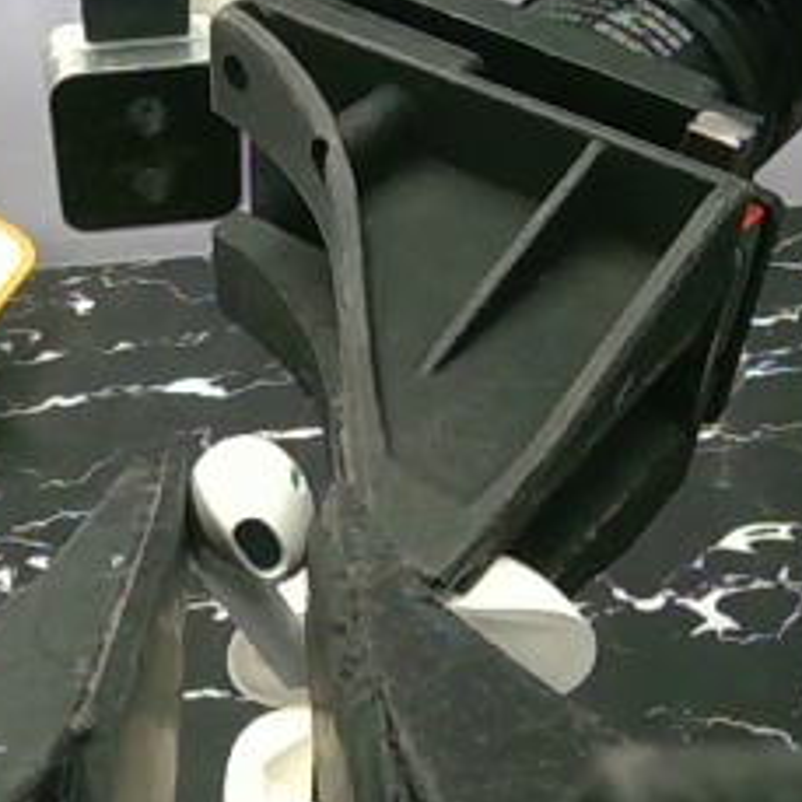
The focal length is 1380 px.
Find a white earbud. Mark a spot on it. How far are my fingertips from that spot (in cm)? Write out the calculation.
Where the fingertips would meet: at (244, 520), depth ~ 14.9 cm
White earbud: at (253, 495), depth ~ 13.7 cm
Ahead = object depth - fingertip depth = 13.7 - 14.9 = -1.2 cm
Right of the fingertips ~ 0.1 cm
Down from the fingertips ~ -0.4 cm
Total distance = sqrt(ahead**2 + right**2 + down**2) = sqrt((-1.2)**2 + 0.1**2 + (-0.4)**2) = 1.3 cm
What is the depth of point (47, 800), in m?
0.063
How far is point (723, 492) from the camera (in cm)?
46.6
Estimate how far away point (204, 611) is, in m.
0.464
